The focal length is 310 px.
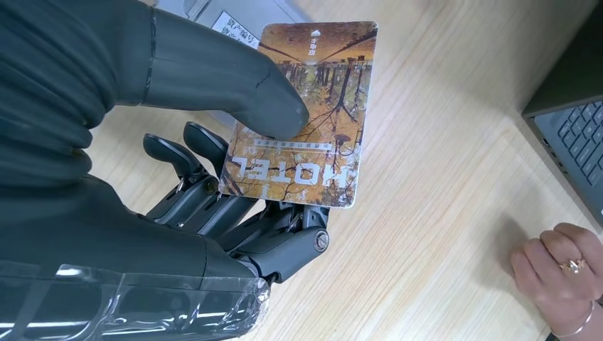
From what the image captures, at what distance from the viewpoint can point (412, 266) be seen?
0.300 metres

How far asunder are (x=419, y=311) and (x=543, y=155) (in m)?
0.206

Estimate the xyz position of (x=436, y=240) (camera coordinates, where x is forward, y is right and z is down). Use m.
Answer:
(0.302, 0.134, 0.065)

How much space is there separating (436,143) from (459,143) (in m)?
0.025

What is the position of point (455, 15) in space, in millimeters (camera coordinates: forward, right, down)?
(250, 128, -131)

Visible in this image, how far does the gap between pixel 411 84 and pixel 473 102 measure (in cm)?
6.8

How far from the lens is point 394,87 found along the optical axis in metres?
0.252

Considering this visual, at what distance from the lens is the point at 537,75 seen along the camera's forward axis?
0.286 m

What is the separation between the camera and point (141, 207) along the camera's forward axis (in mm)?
214

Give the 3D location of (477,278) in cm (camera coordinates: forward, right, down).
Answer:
(33.2, 19.3, 11.3)

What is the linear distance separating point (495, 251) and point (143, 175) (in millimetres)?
352

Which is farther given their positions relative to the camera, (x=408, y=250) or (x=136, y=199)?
(x=408, y=250)

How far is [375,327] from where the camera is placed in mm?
303

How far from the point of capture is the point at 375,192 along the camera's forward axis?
0.268 m

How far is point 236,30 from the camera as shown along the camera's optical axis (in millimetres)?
187

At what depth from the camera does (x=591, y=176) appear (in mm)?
309

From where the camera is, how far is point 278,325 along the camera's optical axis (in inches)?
10.51

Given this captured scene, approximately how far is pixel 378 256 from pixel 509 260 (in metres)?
0.172

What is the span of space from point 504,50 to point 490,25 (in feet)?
0.090

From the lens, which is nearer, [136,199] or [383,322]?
[136,199]
